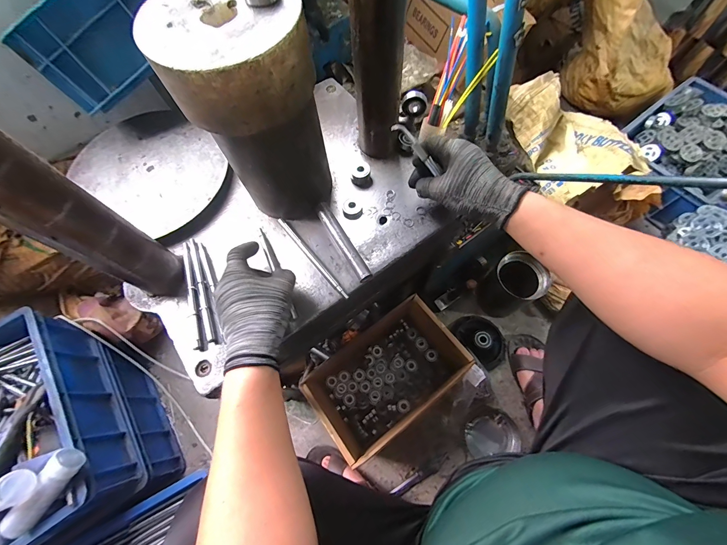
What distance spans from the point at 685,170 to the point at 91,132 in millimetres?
1608

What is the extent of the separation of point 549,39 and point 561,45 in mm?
58

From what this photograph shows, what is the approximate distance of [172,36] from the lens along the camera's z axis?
26.8 cm

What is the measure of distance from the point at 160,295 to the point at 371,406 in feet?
1.754

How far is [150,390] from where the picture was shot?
2.712 feet

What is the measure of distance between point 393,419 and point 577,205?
72.7 centimetres

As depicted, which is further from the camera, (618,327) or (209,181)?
(209,181)

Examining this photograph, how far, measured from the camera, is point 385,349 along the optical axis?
81.2cm

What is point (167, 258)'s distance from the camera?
43.5 centimetres

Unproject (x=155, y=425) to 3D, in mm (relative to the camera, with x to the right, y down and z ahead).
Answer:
(-513, 377, 774)

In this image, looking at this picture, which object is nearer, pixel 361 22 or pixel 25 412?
pixel 361 22

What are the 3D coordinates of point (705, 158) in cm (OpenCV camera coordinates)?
(95.7, -32.0, 88.1)

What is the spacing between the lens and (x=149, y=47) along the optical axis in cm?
26.2

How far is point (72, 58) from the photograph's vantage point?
45.1 cm

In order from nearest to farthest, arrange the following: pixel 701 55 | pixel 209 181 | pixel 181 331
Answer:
pixel 181 331, pixel 209 181, pixel 701 55

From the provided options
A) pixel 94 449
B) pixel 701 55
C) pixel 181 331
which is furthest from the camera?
pixel 701 55

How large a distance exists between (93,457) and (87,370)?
0.201m

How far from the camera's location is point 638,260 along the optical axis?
30.9 centimetres

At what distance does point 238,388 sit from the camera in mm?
307

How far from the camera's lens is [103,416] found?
64.3 cm

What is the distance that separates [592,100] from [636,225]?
0.439 m

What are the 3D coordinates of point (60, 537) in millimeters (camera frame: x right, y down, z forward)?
(-630, 550, 652)

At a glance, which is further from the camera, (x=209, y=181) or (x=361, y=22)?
(x=209, y=181)
